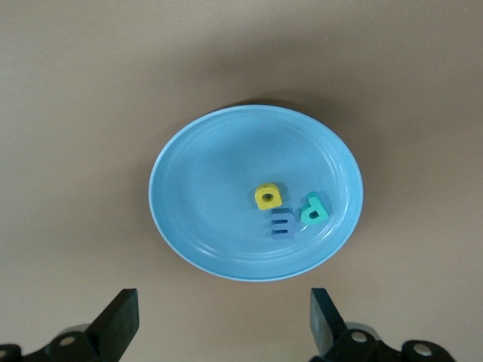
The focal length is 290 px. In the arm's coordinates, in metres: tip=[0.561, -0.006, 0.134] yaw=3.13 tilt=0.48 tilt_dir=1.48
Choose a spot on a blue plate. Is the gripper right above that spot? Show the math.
Blue plate: pixel (203, 188)
Spot straight below the gripper: (237, 173)
Error right in the picture ≈ -0.034 m
Error up in the picture ≈ -0.016 m
Picture right, in the arm's axes = (cos(yaw), sin(yaw)) = (cos(3.13), sin(3.13)) = (-1.000, 0.012)
Picture up, in the arm's axes = (-sin(yaw), cos(yaw)) = (-0.012, -1.000)
Move = error right · picture right + error up · picture up = -0.034 · (-1.000, 0.012) + (-0.016) · (-0.012, -1.000) = (0.034, 0.016) m
New position = tip + move = (0.561, -0.006) + (0.034, 0.016) = (0.595, 0.010) m
Length of the move = √(0.034² + 0.016²) = 0.038 m
Lined up (within 0.02 m)? 0.038 ≥ 0.02, so no
